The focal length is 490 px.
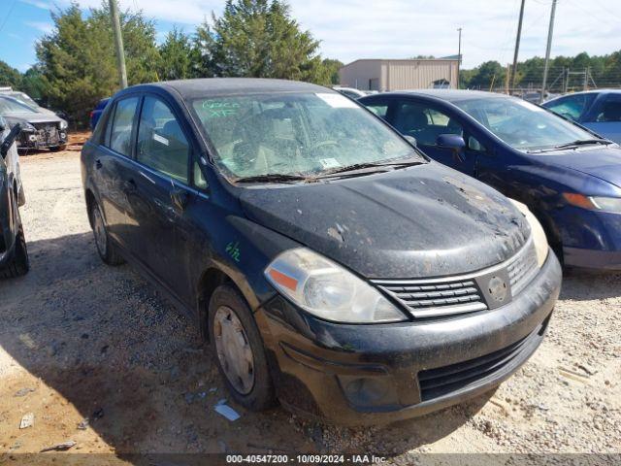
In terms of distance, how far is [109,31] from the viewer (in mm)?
22344

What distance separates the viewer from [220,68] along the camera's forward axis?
83.4ft

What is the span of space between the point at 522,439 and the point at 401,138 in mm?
2165

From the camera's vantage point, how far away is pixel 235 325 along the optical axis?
251cm

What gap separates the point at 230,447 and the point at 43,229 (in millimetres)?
4781

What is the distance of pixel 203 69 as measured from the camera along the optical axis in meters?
25.4

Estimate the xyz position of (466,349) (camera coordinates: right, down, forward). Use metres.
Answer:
(0.66, 0.50, 2.09)

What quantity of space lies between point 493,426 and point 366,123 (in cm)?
215

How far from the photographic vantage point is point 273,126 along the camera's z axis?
3170 millimetres

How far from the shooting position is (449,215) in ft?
8.25

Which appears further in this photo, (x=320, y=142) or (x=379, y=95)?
(x=379, y=95)

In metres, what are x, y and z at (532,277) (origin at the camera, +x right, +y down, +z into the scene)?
(1.13, 0.23, 2.52)

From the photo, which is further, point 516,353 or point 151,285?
point 151,285

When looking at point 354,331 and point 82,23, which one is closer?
point 354,331

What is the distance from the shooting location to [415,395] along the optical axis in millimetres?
2076

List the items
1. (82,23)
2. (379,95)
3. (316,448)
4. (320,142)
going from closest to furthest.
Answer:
(316,448) → (320,142) → (379,95) → (82,23)

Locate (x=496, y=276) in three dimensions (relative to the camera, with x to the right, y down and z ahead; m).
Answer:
(0.85, 0.20, 2.27)

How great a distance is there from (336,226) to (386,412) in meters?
0.85

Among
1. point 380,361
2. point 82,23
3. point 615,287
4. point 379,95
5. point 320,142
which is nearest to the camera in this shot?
point 380,361

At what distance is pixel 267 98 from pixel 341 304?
182 centimetres

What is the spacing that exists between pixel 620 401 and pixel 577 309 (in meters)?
1.17

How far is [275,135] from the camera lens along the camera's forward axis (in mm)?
3113

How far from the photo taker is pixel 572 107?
8188 millimetres
